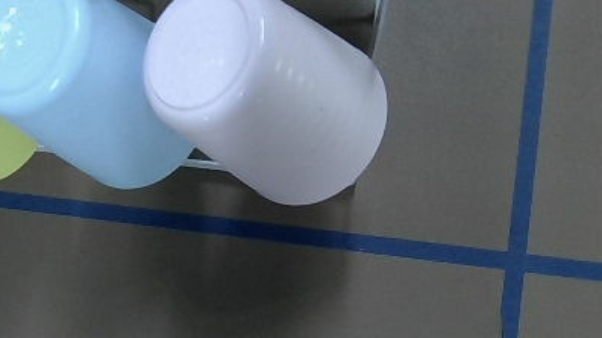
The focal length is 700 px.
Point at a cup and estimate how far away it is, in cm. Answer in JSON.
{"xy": [272, 93], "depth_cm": 24.2}
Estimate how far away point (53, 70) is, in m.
0.245
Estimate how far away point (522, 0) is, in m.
0.389
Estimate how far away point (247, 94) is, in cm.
23.8
